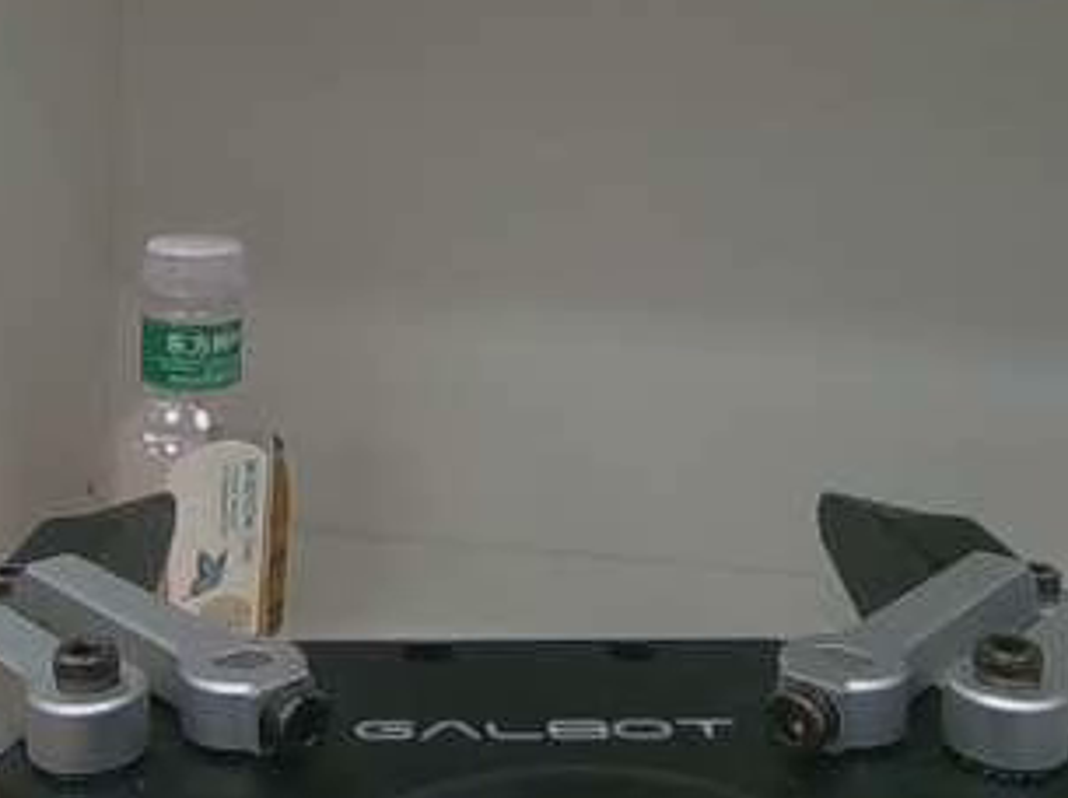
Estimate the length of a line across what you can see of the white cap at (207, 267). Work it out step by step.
Real size ≈ 3.7 cm
Edges: (145, 267), (243, 267)
Apparent size = 243 - 145 = 98 px
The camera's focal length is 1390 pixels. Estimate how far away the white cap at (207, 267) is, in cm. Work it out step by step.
Distance from the camera = focal length × real size / apparent size = 1390 × 3.7 / 98 = 52.5 cm
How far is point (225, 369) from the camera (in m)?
0.534
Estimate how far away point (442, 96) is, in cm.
71.1
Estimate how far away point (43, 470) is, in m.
0.659
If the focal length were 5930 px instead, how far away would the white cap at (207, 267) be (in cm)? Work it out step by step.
Distance from the camera = focal length × real size / apparent size = 5930 × 3.7 / 98 = 223.9 cm
